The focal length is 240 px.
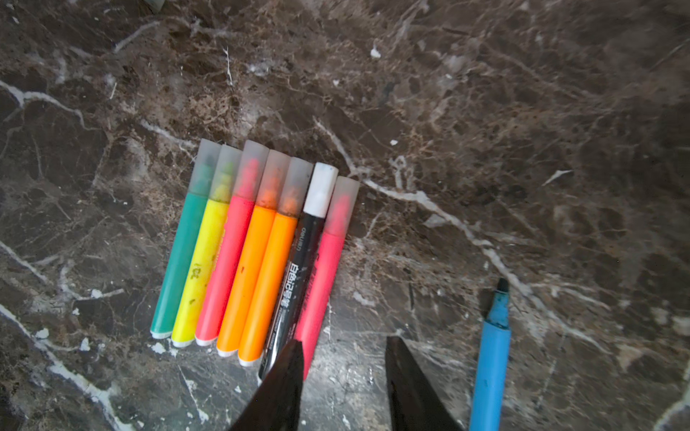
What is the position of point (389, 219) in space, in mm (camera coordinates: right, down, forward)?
(31, 3, 163)

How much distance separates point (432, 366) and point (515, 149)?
141 mm

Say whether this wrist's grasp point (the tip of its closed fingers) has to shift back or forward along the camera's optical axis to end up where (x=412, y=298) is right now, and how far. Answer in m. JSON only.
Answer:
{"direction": "forward", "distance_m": 0.066}

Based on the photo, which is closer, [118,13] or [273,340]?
[273,340]

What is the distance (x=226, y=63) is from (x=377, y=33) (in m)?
0.108

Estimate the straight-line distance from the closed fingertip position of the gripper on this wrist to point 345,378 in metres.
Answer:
0.090

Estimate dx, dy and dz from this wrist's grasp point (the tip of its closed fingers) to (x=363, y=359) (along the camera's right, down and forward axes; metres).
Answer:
(0.013, 0.042, 0.070)

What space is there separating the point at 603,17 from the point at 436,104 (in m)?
0.108

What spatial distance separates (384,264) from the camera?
0.163 metres

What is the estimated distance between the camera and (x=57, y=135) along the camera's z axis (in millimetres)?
188

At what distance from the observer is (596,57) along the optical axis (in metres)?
0.147

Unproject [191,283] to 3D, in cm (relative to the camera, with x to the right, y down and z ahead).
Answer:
(-10.4, 4.4, 16.5)

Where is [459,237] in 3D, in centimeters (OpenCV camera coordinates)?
(7.5, 1.4, 15.7)

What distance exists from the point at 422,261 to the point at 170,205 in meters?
0.186

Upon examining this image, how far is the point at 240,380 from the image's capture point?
0.176m

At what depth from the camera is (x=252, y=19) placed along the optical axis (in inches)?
6.71

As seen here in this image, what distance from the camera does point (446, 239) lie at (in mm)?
158

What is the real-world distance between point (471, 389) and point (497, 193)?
120 mm

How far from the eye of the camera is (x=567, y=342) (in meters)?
0.151

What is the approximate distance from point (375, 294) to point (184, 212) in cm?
14.0

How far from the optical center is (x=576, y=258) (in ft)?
0.491

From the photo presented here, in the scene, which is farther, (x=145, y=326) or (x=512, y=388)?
(x=145, y=326)

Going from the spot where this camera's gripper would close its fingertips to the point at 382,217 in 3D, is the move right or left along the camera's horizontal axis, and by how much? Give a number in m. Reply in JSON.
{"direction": "right", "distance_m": 0.025}

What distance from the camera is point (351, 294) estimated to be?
16.6cm

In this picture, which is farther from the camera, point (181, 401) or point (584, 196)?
point (181, 401)
